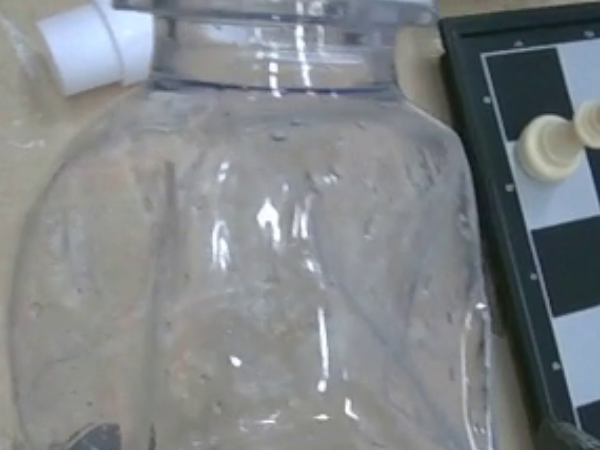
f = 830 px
**depth from camera for the surface at (325, 129)**
7.5 cm

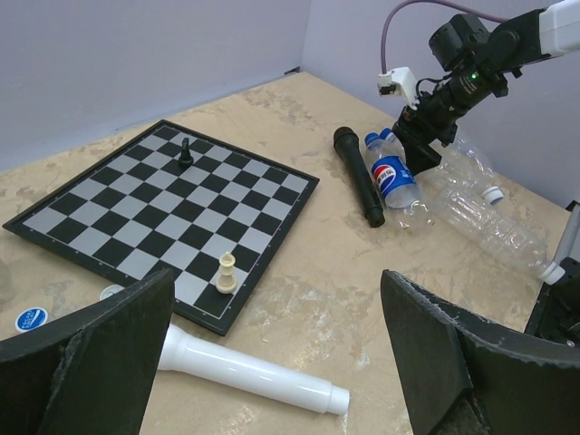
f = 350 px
**depth from camera for the surface at (164, 348)**
34.1 cm

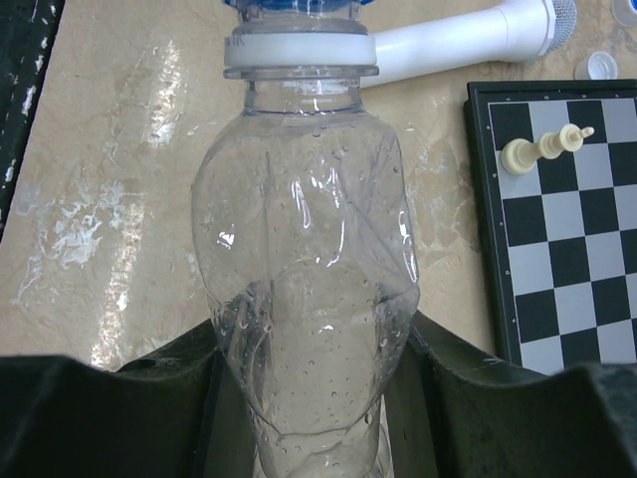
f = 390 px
**depth from camera for the surface at (252, 361)**
7.8 cm

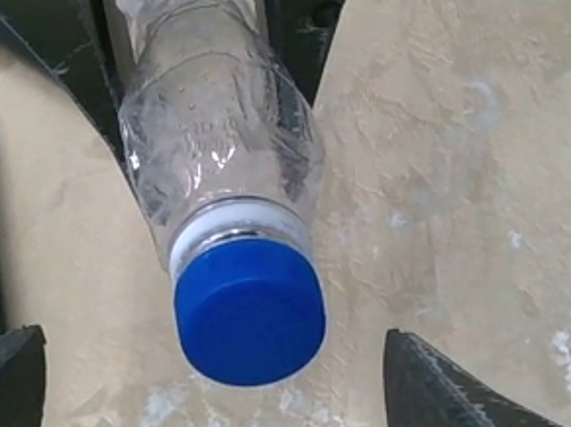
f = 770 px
**depth from camera for the surface at (332, 187)**
38.5 cm

